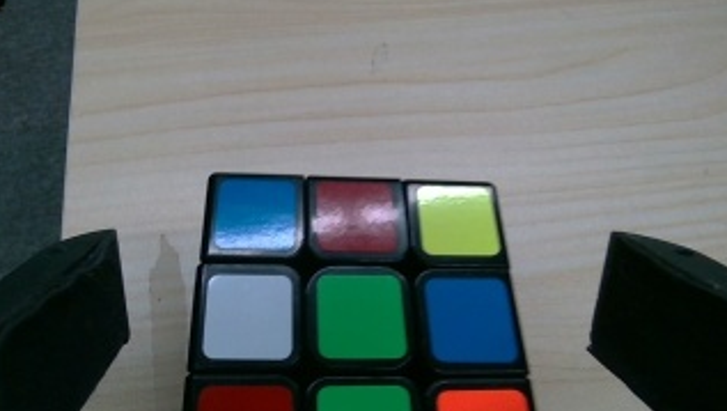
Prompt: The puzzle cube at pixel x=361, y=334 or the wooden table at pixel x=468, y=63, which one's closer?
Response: puzzle cube

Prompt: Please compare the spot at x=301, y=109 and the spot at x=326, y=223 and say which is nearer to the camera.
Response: spot at x=326, y=223

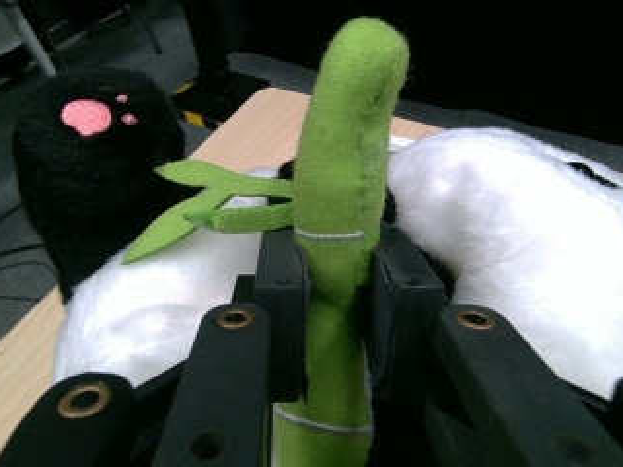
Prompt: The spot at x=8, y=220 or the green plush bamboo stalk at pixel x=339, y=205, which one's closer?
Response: green plush bamboo stalk at pixel x=339, y=205

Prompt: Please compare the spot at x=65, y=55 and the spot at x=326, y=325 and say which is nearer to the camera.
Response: spot at x=326, y=325

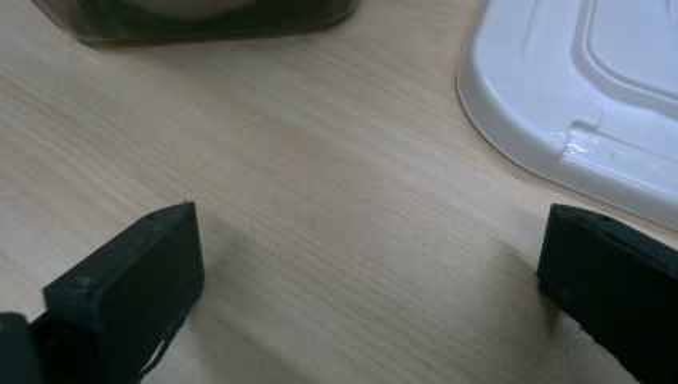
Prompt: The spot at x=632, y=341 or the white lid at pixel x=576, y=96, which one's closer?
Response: spot at x=632, y=341

